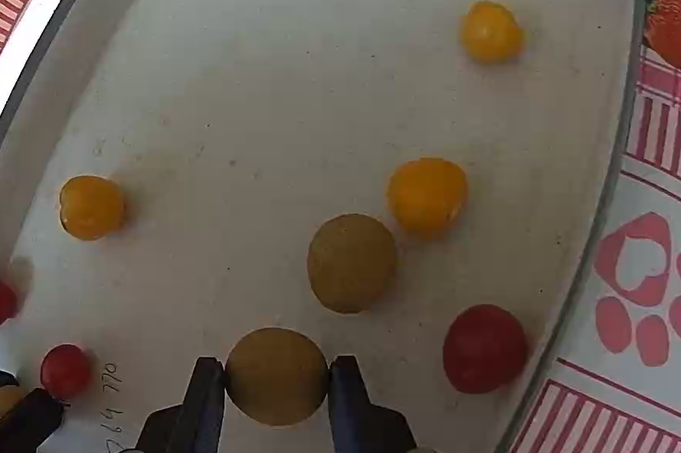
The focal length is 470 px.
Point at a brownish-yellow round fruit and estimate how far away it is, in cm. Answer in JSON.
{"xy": [274, 369], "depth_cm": 11.8}
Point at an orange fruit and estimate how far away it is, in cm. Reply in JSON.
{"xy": [427, 190], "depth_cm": 11.7}
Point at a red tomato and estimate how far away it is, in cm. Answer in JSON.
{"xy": [486, 345], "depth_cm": 10.6}
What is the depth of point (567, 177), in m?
0.118
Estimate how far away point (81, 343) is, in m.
0.172
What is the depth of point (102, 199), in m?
0.157
